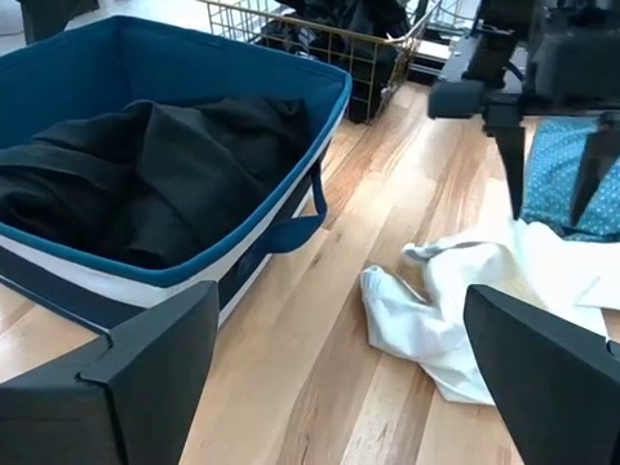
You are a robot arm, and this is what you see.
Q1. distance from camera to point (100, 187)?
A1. Around 32.5 centimetres.

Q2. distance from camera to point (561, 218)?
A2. Around 43.8 centimetres.

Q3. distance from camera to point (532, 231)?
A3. Around 42.0 centimetres.

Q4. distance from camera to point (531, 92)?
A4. Around 29.7 centimetres.

